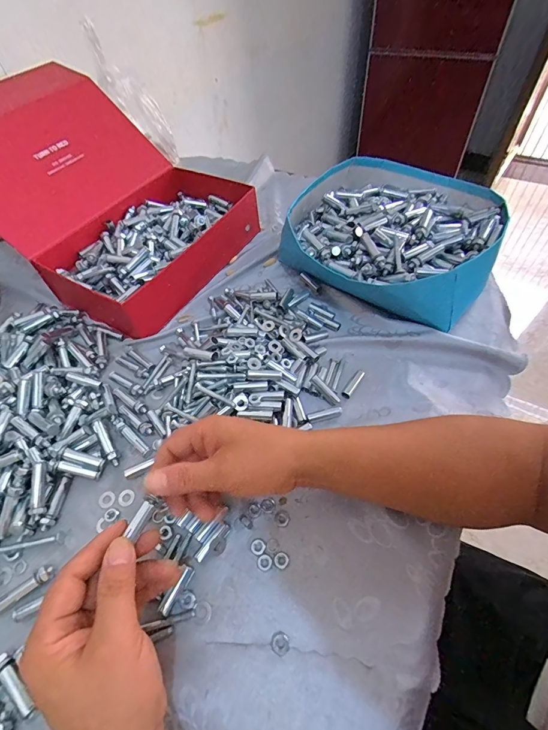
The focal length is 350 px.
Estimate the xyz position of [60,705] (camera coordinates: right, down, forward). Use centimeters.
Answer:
(-12.0, 19.1, 19.6)

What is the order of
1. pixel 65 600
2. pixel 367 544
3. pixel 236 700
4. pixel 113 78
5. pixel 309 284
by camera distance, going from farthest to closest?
pixel 113 78 → pixel 309 284 → pixel 367 544 → pixel 236 700 → pixel 65 600

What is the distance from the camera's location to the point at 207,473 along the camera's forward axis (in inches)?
10.61

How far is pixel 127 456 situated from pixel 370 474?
259mm

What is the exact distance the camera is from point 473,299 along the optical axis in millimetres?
483

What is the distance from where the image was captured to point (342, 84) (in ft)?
5.392

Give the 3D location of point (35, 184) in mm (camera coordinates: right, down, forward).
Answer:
(-342, -258, 500)

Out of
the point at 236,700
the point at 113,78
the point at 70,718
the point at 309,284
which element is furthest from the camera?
the point at 113,78

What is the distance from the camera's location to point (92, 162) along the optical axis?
0.549 m

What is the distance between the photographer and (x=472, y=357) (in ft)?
1.407

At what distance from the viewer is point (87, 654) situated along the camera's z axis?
0.668 ft

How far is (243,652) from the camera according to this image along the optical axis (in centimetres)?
27.8

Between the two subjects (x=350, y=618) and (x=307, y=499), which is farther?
(x=307, y=499)

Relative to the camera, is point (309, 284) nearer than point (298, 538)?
No

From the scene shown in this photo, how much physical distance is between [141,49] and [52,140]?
1.660 feet

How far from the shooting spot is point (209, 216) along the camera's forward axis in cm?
56.8

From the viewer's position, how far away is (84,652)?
0.206m

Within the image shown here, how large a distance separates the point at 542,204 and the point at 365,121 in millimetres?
1366

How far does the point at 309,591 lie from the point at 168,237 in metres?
0.476

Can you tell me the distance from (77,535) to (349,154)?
222.6 centimetres

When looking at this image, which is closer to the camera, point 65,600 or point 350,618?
point 65,600

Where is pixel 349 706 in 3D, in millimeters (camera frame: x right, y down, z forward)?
(56, 254, 259)

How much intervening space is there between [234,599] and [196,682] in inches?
2.34
